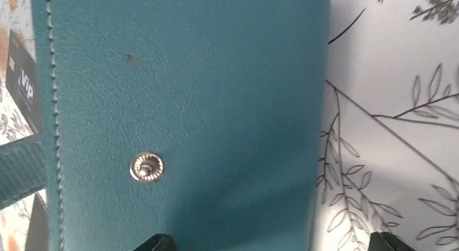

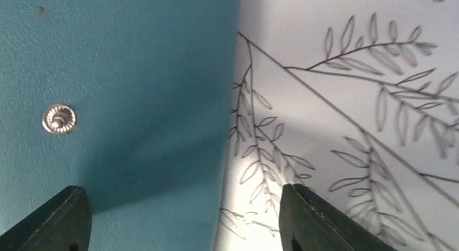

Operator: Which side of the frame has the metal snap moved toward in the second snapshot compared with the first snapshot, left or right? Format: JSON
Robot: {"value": "left"}
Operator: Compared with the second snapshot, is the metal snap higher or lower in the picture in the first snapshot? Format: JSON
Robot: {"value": "lower"}
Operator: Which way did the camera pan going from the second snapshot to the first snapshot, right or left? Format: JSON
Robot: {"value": "left"}
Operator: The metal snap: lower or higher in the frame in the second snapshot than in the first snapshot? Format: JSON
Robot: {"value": "higher"}
